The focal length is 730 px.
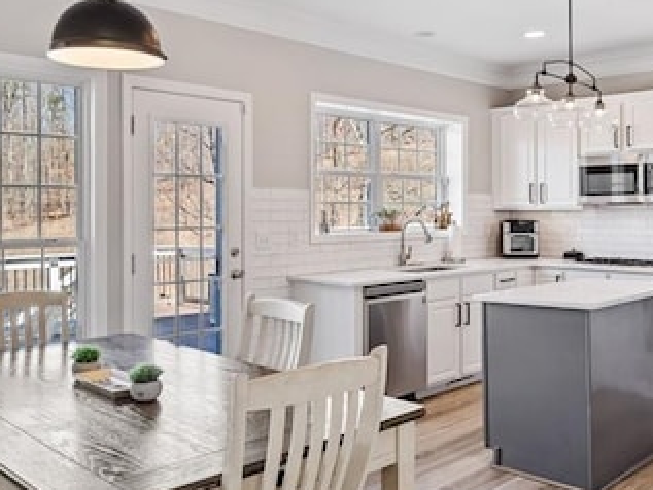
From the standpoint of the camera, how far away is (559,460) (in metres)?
3.59

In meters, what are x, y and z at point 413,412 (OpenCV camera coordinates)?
(0.25, 0.49, 2.11)

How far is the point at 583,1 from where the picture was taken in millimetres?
4622

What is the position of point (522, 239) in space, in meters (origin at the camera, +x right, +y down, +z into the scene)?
(1.77, -0.04, 6.56)

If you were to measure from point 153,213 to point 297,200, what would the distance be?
3.69ft

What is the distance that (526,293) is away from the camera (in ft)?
12.9

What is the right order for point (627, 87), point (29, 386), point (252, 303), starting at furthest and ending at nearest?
point (627, 87)
point (252, 303)
point (29, 386)

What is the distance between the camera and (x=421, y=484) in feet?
11.8

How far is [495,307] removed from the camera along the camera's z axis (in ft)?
12.6

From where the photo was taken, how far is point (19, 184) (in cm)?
370

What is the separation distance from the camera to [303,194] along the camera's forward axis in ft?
16.4

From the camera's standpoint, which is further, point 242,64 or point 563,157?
point 563,157

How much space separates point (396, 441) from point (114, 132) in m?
2.60

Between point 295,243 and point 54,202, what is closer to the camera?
point 54,202

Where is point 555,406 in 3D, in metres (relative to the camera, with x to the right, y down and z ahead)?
(1.15, 0.81, 3.60)

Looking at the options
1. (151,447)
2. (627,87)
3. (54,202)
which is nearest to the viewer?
(151,447)

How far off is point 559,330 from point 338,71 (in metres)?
2.58

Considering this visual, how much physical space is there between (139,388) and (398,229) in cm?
388

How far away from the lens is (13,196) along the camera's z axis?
3680mm

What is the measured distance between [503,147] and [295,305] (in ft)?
14.1

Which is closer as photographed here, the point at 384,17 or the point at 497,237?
the point at 384,17

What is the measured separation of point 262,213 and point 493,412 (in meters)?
1.93

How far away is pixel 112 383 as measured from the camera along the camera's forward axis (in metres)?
2.30
